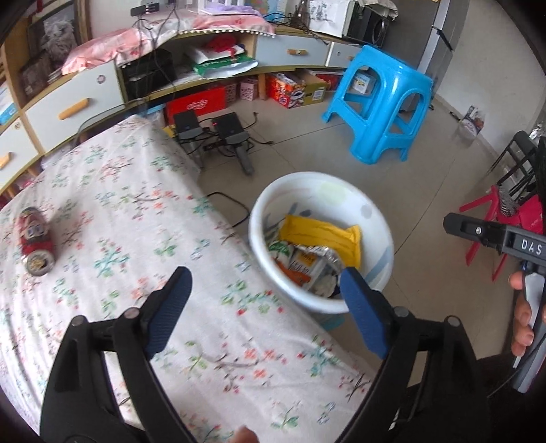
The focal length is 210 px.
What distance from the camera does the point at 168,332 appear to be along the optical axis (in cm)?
7.1

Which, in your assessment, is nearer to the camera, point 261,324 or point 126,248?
point 261,324

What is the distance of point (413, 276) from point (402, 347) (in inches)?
26.89

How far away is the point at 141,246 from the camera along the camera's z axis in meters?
0.190

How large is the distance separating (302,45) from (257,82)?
303 millimetres

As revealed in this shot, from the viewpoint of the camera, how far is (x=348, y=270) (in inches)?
3.99

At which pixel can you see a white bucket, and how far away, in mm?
(375, 225), 270 mm

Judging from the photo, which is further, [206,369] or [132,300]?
[132,300]

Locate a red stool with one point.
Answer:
[491, 218]

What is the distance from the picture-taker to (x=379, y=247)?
0.255 meters

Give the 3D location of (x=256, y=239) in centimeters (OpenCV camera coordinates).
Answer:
(-0.9, 2.5, 21.1)

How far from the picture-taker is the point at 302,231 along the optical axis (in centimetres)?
29.4

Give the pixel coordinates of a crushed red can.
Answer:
[33,242]

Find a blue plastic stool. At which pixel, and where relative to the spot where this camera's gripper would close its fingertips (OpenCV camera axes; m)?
[382,102], offset (0.444, -0.459, 0.488)

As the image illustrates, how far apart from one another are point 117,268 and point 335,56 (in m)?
1.327

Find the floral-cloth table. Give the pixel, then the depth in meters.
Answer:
(137, 221), 0.204 meters

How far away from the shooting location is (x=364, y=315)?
0.076 m

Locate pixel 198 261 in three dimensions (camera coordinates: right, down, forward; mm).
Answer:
(-64, 45, 189)

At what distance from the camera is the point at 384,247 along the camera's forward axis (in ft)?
0.806

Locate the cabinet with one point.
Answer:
(68,109)

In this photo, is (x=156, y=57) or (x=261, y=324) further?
(x=156, y=57)

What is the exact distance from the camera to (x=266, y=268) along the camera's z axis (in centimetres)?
19.5

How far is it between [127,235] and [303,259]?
0.771 ft
